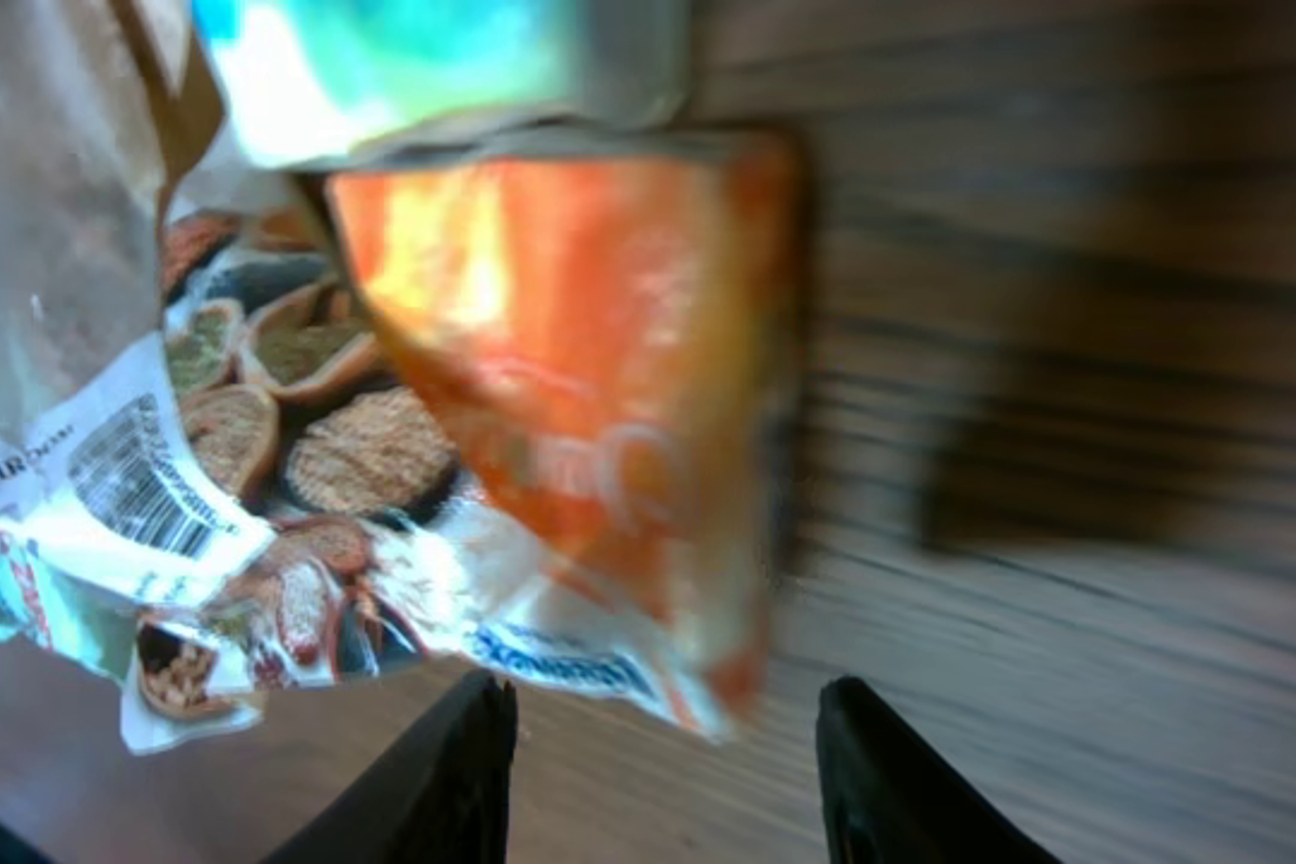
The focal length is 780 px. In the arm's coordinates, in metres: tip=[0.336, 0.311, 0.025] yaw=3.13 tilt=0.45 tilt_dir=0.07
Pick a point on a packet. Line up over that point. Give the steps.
Packet: at (358, 80)
Spot straight below the gripper: (698, 690)
Gap right in the picture ≈ -0.034 m
Gap up in the picture ≈ 0.071 m
Picture right, in the arm's axes = (cos(yaw), sin(yaw)) = (cos(3.13), sin(3.13)) = (-1.000, 0.012)
Picture up, in the arm's axes = (-sin(yaw), cos(yaw)) = (-0.012, -1.000)
Move = gap right × picture right + gap up × picture up = -0.034 × (-1.000, 0.012) + 0.071 × (-0.012, -1.000) = (0.033, -0.071) m
Target = tip + move = (0.336, 0.311) + (0.033, -0.071) = (0.369, 0.240) m
Distance to move = √(0.033² + (-0.071)²) = 0.078 m
Lined up before the move (within 0.02 m)? 0.078 ≥ 0.02, so no
